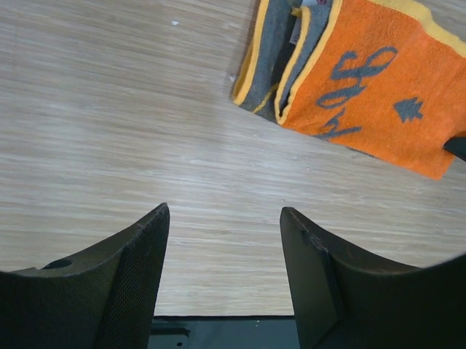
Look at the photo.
How far is the white label from the end of the gripper fingers?
Answer: About 0.174m
Compute the depth of the orange towel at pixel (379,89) in camera coordinates.
Answer: About 0.270m
What's the horizontal offset of the orange towel from the tool tip in this view?
Answer: Right by 0.144m
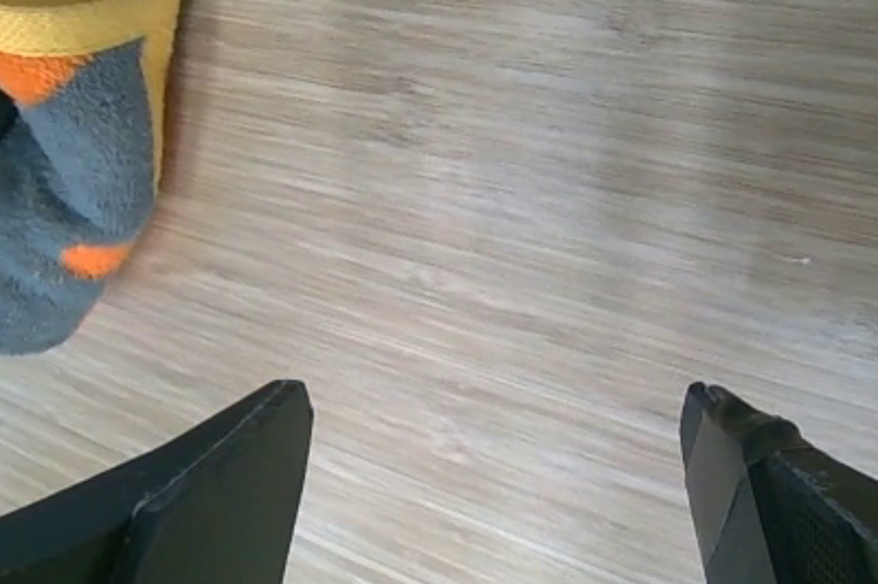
How far is the yellow-orange towel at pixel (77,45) from the end of the gripper fingers?
Answer: About 0.116m
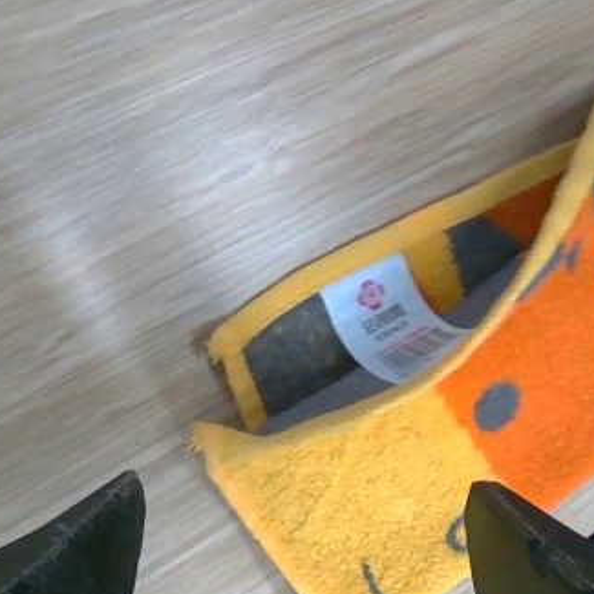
How far is the white label from the end of the gripper fingers?
Answer: About 0.088m
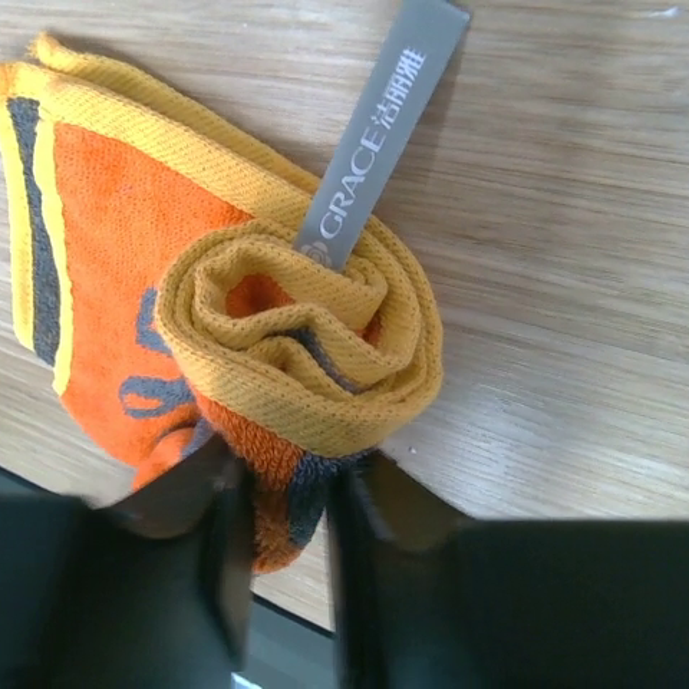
How far is the yellow-orange towel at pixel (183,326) from the end of the gripper fingers?
Answer: About 0.052m
